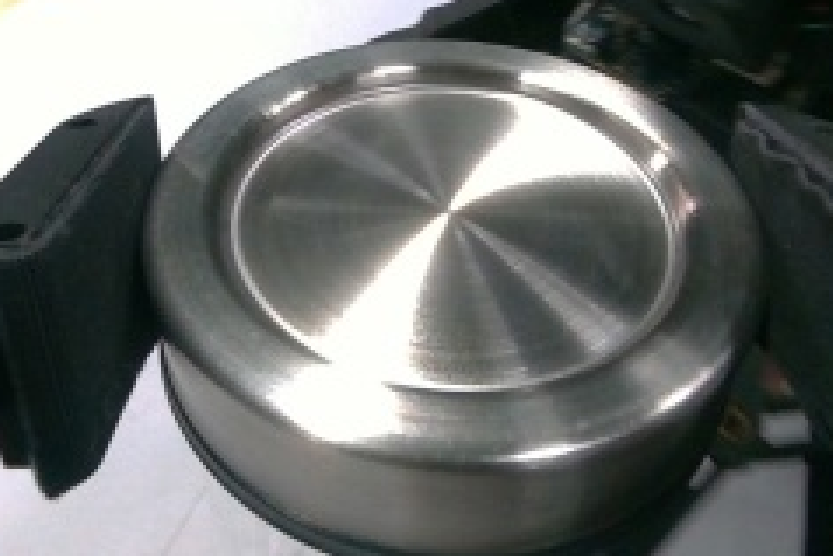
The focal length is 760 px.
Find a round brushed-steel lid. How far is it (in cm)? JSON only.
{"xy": [449, 246], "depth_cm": 9.3}
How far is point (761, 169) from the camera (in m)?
0.10
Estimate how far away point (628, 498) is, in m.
0.08
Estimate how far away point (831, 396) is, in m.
0.09
